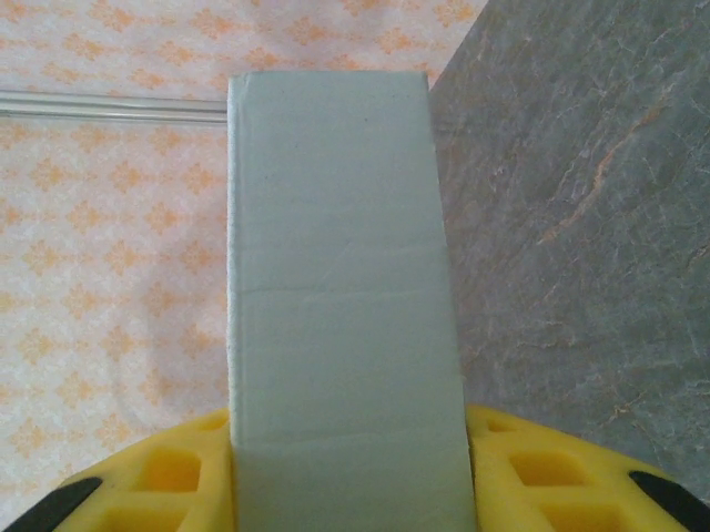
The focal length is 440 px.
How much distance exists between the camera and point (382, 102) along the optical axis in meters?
0.09

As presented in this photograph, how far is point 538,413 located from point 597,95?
0.30 metres

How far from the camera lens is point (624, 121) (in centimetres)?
32.0

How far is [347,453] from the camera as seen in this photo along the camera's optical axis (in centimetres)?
7.2

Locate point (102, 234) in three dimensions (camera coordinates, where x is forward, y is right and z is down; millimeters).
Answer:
(720, -430, -47)

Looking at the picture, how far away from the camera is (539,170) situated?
0.43 metres

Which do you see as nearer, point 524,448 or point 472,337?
point 524,448

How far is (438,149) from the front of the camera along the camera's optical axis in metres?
0.70

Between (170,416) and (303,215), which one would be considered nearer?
(303,215)

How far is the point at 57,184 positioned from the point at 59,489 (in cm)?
81.6

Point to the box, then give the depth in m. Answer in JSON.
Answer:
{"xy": [333, 277], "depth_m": 0.079}

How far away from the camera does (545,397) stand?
1.382 ft

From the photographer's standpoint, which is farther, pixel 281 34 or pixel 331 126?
pixel 281 34

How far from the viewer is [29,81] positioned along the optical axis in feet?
2.24

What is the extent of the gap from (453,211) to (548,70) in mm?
263

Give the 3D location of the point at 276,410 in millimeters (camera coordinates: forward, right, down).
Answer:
(73, -14, 25)

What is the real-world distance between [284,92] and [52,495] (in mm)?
78

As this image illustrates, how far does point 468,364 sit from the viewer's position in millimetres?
598
